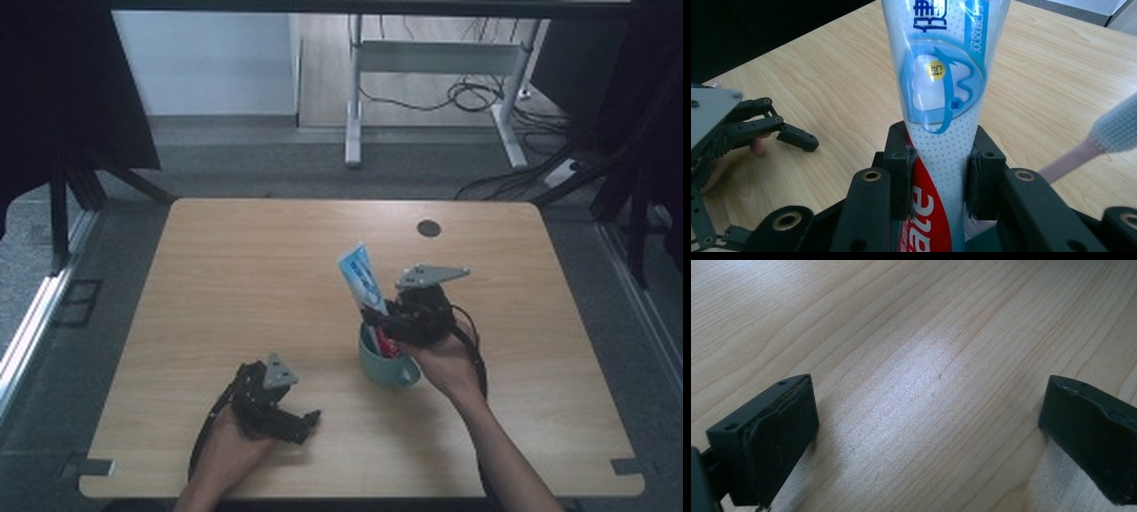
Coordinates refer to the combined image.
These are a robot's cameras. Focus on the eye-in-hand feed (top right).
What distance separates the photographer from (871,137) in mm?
260

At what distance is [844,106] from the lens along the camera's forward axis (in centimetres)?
29.6

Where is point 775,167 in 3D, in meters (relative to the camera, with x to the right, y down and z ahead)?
(-0.153, 0.046, 0.251)

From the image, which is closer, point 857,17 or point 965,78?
point 965,78

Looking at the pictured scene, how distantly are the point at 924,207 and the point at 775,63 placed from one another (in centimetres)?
40.0

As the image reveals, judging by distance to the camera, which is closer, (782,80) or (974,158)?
(974,158)

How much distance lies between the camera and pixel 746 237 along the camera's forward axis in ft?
0.574

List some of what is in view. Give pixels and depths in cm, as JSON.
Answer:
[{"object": "tube", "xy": [944, 94], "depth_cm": 7.4}, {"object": "pink toothbrush", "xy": [1117, 128], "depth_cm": 6.9}]

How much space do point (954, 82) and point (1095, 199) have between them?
202 mm

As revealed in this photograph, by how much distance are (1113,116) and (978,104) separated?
1.60 inches

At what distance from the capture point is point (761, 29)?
958mm

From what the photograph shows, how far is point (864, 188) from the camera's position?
65 millimetres

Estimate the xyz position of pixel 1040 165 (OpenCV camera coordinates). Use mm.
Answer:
(121, 38, 217)

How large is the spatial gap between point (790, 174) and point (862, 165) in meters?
0.078

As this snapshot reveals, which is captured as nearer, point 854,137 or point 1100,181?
point 1100,181

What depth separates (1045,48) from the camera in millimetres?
319

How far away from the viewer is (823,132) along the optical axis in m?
0.274

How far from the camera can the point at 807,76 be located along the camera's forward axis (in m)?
0.346
